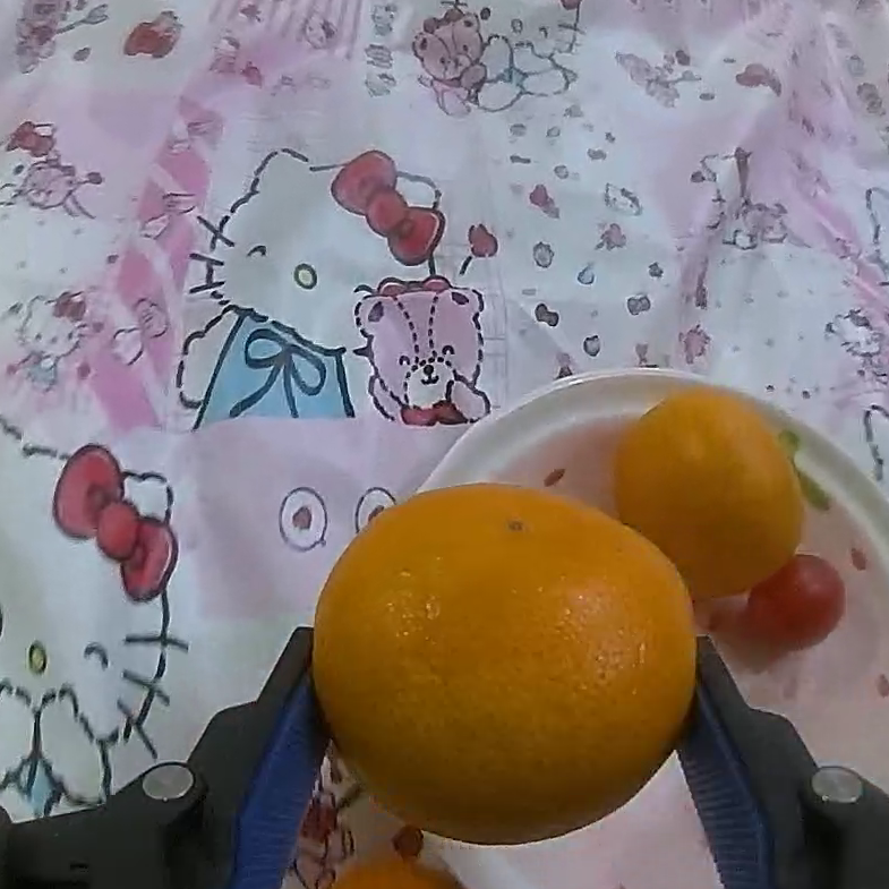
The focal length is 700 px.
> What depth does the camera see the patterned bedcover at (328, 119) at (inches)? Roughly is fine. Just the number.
11
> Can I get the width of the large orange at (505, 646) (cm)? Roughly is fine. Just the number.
6
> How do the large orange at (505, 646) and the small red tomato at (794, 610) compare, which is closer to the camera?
large orange
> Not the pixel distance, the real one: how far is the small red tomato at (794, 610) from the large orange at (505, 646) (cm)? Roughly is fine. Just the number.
15
